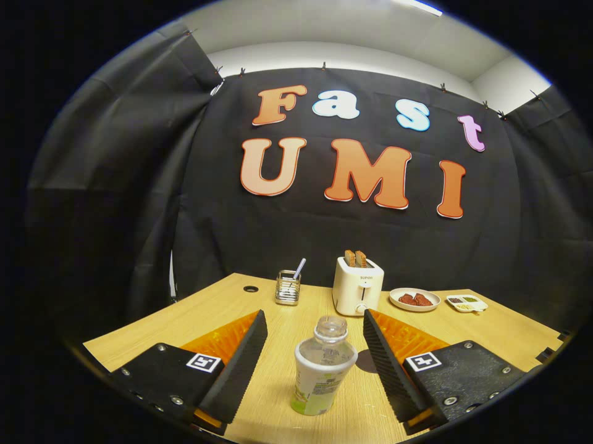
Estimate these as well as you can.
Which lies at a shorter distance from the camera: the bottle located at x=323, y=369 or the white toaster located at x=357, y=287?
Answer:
I'd say the bottle.
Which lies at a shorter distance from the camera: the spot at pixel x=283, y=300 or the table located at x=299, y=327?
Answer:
I'd say the table located at x=299, y=327.
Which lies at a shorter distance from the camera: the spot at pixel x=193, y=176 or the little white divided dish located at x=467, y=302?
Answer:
I'd say the little white divided dish located at x=467, y=302.
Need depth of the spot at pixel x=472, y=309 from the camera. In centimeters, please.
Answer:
37.4 cm from the camera.
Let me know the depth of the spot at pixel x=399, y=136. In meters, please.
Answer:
Close to 0.718 m.
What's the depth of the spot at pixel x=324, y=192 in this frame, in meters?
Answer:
It's 0.746 m away.
